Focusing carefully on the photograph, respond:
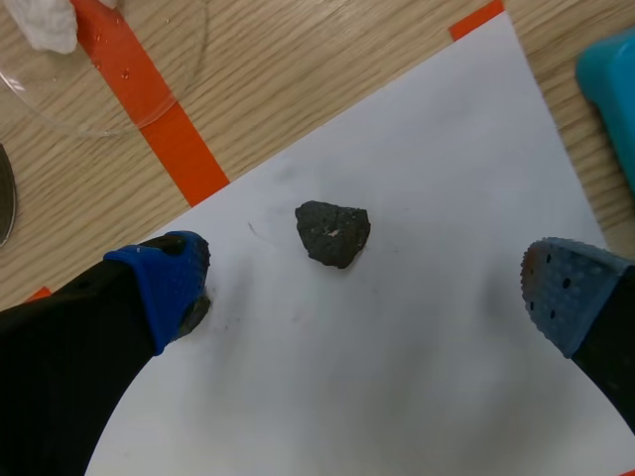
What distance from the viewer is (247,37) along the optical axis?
14.0cm

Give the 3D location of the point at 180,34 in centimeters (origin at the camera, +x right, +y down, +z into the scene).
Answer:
(-5.1, -7.7, 14.1)

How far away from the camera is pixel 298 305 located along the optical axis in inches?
6.60

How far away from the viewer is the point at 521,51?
133 millimetres

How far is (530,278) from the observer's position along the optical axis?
10.9 cm

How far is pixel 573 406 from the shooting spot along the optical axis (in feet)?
0.56

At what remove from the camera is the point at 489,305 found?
0.524ft

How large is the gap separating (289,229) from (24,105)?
0.12 meters

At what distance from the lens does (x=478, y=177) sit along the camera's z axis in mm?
146

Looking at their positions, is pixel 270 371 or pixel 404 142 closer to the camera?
pixel 404 142

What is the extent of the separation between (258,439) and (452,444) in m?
0.09

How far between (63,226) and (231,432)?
12.4 cm

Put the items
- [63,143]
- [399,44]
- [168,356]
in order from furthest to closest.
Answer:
[168,356], [63,143], [399,44]

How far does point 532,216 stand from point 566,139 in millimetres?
30

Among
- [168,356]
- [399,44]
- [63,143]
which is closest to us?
[399,44]

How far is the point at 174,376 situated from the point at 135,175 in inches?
3.73

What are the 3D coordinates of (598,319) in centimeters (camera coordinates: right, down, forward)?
(5.7, 1.5, 8.0)

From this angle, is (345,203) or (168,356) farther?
(168,356)

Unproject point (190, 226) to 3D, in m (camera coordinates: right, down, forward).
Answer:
(-0.054, -0.008, 0.162)

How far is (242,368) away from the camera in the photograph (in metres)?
0.18

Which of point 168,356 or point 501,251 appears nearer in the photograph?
point 501,251

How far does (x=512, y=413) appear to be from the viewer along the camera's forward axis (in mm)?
173

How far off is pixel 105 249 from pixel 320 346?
0.338 feet
